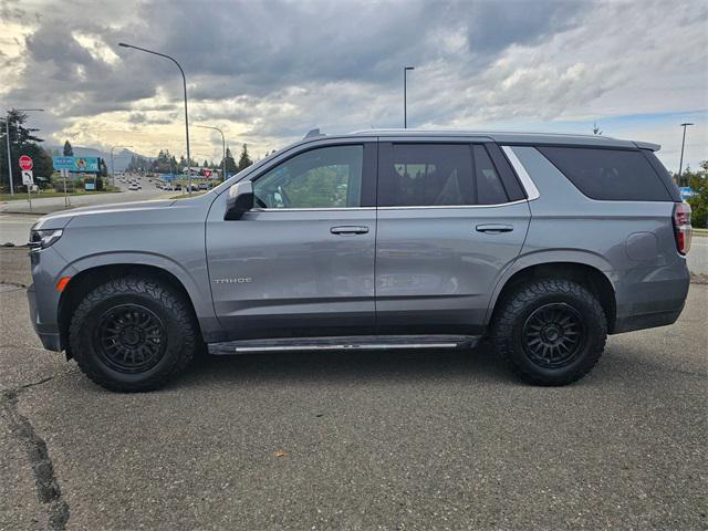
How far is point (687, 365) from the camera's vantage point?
166 inches

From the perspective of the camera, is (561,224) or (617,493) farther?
(561,224)

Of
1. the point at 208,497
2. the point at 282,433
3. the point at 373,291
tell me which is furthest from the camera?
the point at 373,291

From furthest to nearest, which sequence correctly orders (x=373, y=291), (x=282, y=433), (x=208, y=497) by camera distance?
(x=373, y=291)
(x=282, y=433)
(x=208, y=497)

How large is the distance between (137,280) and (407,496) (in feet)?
7.78

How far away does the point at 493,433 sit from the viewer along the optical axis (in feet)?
9.93

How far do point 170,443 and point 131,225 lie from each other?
153 centimetres

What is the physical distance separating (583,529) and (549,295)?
5.79 ft

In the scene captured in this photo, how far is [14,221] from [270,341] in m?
22.0

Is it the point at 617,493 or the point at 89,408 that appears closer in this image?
the point at 617,493

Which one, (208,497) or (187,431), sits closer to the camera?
(208,497)

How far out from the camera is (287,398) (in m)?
3.52

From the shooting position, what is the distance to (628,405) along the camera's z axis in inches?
135

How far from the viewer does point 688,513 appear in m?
2.29

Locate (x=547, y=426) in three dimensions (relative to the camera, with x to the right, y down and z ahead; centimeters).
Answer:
(121, 101, 311)

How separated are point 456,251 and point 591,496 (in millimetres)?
1729

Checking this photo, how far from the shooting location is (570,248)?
3.62m

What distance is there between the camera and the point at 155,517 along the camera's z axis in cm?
228

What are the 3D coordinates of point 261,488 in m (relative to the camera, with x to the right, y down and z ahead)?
(-0.46, 1.12, 2.49)

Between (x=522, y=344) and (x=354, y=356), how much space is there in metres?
1.48

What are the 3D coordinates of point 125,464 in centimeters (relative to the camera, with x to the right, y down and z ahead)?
(-125, 108, 271)

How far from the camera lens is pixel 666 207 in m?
3.70

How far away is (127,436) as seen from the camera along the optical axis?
3.00 metres
